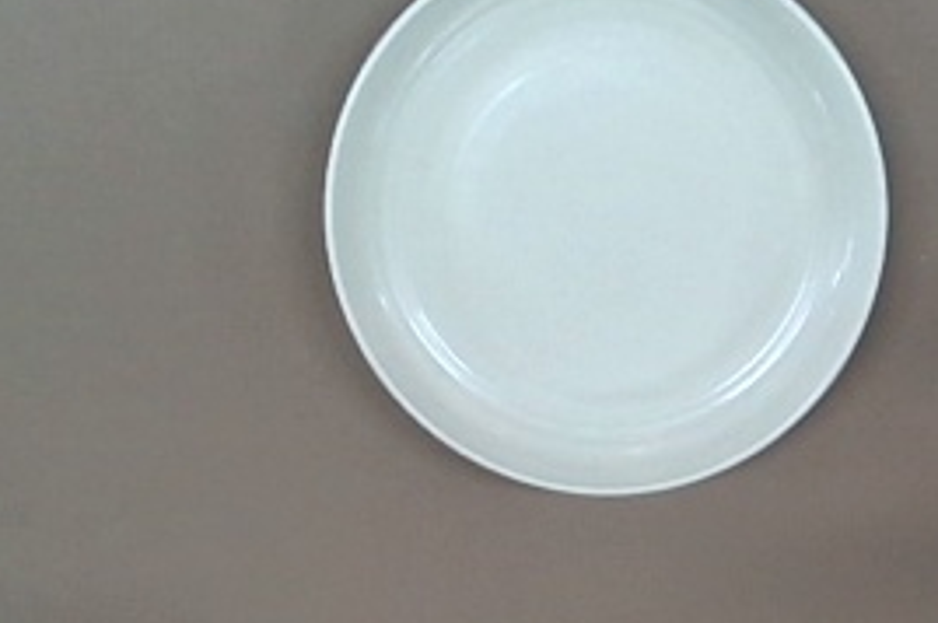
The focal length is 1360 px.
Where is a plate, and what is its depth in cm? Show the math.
Location: (607, 204)
Edges: (327, 210), (883, 210)
Apparent size = 883 - 327 = 556 px
Real size ≈ 19.8 cm
Depth = focal length × real size / apparent size = 1360 × 19.8 / 556 = 48.4 cm
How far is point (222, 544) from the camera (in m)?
0.541
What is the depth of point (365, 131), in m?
0.471
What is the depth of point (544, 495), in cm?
53.8
